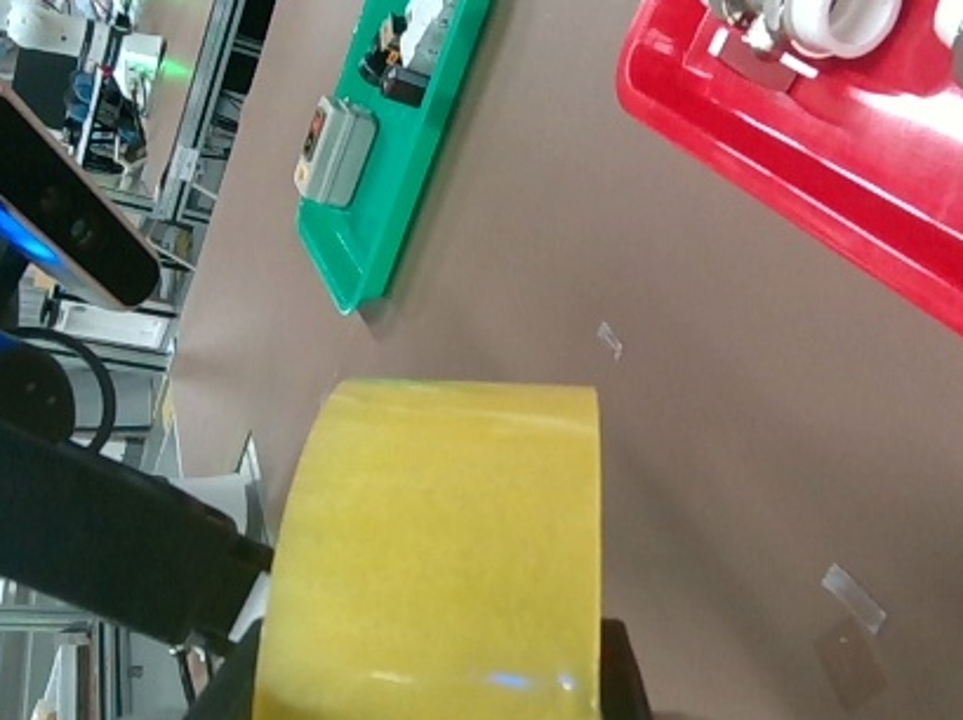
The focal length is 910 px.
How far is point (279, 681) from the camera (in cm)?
13.3
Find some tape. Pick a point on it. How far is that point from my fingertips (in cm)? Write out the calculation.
Where the fingertips would meet: at (443, 669), depth: about 16.4 cm
Tape: at (427, 572), depth: about 14.2 cm
Ahead = object depth - fingertip depth = 14.2 - 16.4 = -2.2 cm
Right of the fingertips: about -0.1 cm
Down from the fingertips: about -2.3 cm
Straight-line distance = sqrt(ahead^2 + right^2 + down^2) = sqrt((-2.2)^2 + (-0.1)^2 + (-2.3)^2) = 3.2 cm
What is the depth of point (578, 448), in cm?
15.9
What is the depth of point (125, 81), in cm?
263.8
